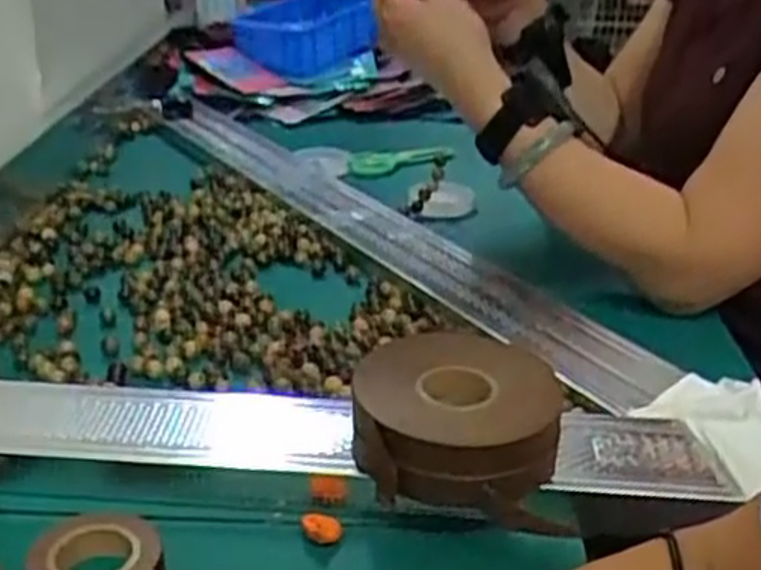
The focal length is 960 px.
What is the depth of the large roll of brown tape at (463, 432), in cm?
52.4
